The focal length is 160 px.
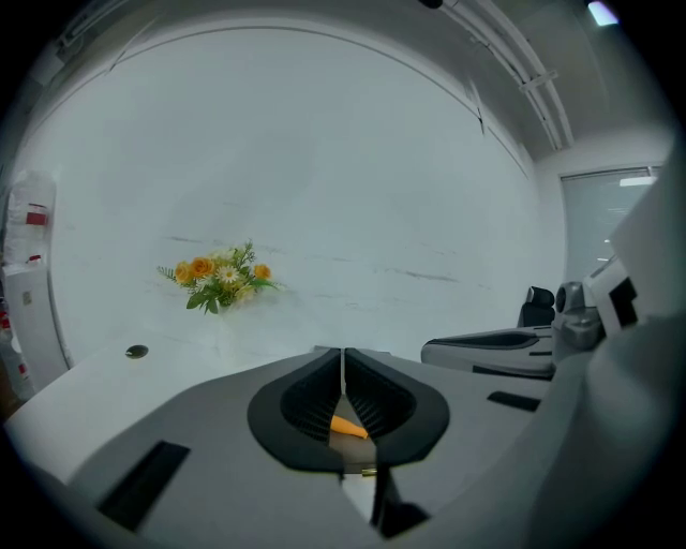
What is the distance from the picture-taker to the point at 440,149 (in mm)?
530

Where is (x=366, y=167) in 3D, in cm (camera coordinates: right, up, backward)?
(7.0, 32.8, -44.9)

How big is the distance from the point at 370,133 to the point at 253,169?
39.0cm

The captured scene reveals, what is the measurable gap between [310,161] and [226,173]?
9.22 inches

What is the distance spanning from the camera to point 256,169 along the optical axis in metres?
0.364

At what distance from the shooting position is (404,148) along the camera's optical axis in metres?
0.480

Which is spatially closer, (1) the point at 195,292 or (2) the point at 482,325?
(1) the point at 195,292

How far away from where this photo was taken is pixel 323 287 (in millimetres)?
451

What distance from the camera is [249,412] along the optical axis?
0.042 metres

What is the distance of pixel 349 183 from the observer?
440 mm

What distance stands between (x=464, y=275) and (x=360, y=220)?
541 mm

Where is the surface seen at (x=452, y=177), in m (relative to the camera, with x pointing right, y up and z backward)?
(0.471, 0.414, -0.561)

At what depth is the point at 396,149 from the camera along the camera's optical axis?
471 mm

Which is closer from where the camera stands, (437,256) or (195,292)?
(195,292)

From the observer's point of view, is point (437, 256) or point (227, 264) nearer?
point (227, 264)

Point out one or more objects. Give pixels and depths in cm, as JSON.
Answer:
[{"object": "wall", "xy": [375, 162], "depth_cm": 45.6}]

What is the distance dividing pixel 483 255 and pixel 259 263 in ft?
3.174

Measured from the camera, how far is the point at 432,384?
0.060 meters
